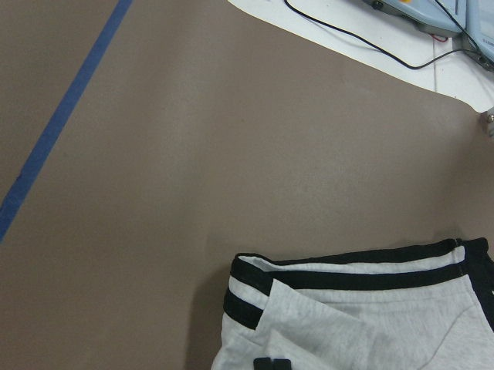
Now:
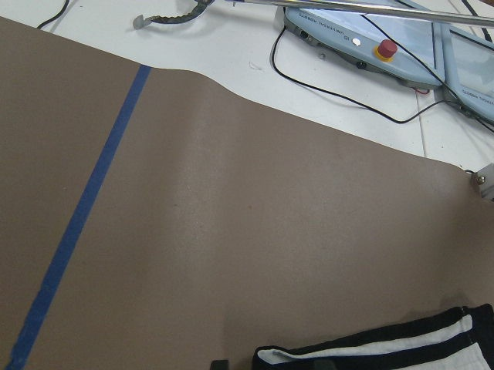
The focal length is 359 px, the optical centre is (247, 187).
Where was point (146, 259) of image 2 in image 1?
[129, 159]
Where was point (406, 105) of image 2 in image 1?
[421, 51]
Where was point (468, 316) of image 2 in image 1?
[461, 247]
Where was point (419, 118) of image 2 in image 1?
[434, 65]
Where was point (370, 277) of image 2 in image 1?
[362, 201]
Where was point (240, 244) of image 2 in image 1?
[229, 156]
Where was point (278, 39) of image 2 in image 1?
out of view
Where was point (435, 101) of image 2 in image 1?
[453, 49]
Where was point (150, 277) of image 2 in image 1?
[133, 176]
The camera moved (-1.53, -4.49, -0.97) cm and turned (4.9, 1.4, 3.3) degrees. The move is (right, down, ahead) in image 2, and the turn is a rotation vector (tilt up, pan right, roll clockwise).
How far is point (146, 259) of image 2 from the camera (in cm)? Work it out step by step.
In image 1: (129, 159)
Lens distortion: small
Corrected for the turn = (129, 159) rotated by (-4.9, -1.4, -3.3) degrees = (119, 197)
Shift in y = 197 − 259 = -62 px
Pixels from centre = 197 − 187 = 10 px
Depth = (focal length × move down − pixels from centre × move ahead) / shift = (359 × (-4.49) − 10 × (-0.97)) / (-62) = (-1611.91 − (-9.7)) / (-62) = -1602.21 / (-62) = 25.8 cm
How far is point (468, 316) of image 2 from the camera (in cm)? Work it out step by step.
In image 1: (461, 247)
Lens distortion: small
Corrected for the turn = (461, 247) rotated by (-4.9, -1.4, -3.3) degrees = (457, 266)
Shift in y = 266 − 316 = -50 px
Pixels from centre = 266 − 187 = 79 px
Depth = (focal length × move down − pixels from centre × move ahead) / shift = (359 × (-4.49) − 79 × (-0.97)) / (-50) = (-1611.91 − (-76.63)) / (-50) = -1535.28 / (-50) = 30.7 cm
